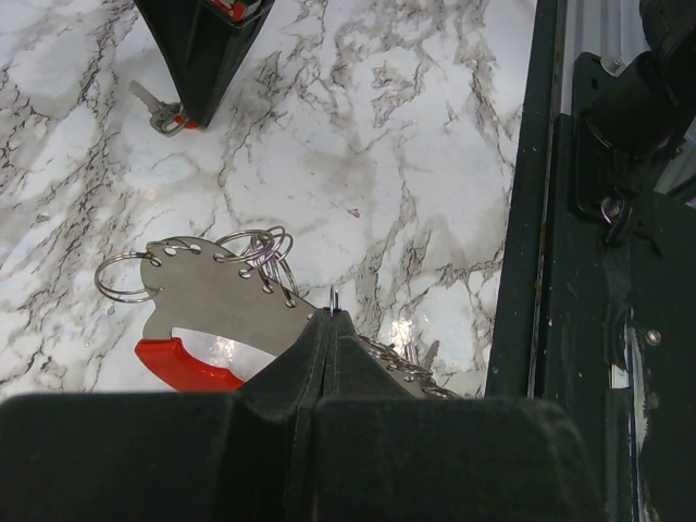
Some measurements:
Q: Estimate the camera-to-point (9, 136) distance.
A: 25.5 cm
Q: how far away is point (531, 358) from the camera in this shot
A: 27.4 cm
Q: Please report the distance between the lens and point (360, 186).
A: 29.5 cm
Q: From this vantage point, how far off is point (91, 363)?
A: 21.3 cm
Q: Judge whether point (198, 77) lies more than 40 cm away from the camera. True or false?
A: False
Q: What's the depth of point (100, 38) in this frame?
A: 30.1 cm
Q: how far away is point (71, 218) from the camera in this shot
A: 24.2 cm
